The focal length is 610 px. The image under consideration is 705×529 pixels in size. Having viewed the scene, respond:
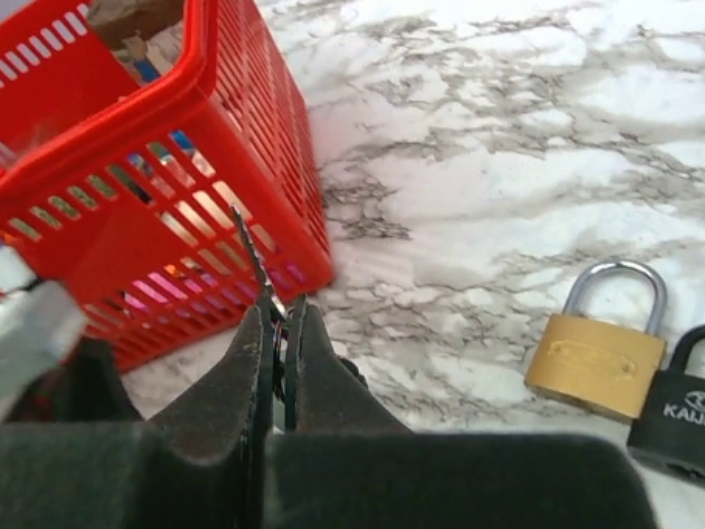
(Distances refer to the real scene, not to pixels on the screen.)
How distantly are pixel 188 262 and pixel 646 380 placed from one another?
304 millimetres

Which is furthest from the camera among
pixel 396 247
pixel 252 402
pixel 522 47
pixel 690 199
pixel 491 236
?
pixel 522 47

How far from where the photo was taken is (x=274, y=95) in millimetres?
499

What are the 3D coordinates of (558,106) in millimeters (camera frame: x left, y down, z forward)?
(-169, -131, 507)

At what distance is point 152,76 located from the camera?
49.7 centimetres

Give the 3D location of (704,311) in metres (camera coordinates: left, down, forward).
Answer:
(-0.206, 0.027, 0.370)

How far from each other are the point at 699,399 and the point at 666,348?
4.8 cm

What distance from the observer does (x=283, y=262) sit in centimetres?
46.2

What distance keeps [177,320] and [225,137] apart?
0.197 m

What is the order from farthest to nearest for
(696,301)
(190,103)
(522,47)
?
(522,47)
(696,301)
(190,103)

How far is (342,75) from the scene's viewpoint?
0.667 m

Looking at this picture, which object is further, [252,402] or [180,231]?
[180,231]

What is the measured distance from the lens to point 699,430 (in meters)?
0.315

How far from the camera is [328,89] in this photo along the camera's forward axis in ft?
2.178

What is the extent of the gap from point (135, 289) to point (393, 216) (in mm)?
217

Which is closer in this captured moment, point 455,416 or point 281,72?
point 455,416

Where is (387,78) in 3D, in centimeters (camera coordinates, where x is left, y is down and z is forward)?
(-3.5, -19.3, 62.8)

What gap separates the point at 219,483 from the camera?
4.7 cm

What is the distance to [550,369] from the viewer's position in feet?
1.230

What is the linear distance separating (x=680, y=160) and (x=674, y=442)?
8.20 inches

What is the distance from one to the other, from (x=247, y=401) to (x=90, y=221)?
0.333 metres

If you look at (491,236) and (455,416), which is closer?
(455,416)

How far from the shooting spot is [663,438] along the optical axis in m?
0.319
